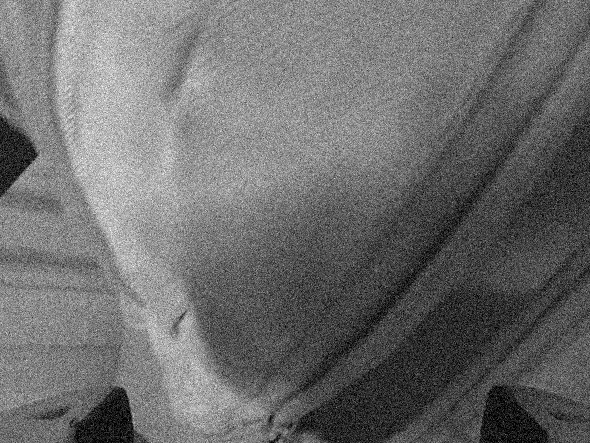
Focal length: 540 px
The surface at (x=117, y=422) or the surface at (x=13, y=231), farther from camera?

the surface at (x=13, y=231)

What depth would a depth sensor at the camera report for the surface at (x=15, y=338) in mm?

roughly 665 millimeters

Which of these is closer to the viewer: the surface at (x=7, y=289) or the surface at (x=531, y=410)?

the surface at (x=531, y=410)

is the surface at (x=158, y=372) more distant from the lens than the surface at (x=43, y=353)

no

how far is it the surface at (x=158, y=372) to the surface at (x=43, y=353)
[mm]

roughly 211 millimeters

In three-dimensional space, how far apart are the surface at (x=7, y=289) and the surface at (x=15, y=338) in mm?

roughly 60 millimeters

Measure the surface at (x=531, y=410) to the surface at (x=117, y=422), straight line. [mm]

roughly 65 millimeters

